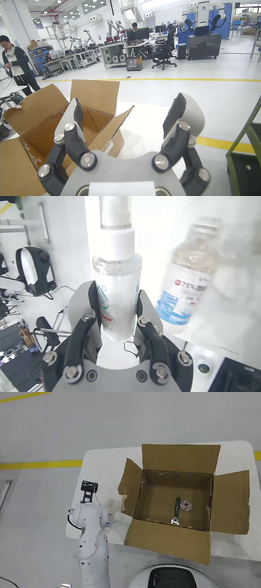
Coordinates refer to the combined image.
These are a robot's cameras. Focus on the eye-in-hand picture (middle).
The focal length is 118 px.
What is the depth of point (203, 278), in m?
0.151
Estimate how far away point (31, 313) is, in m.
3.381
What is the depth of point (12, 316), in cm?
471.4
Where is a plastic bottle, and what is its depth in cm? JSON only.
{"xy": [187, 280], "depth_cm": 15.8}
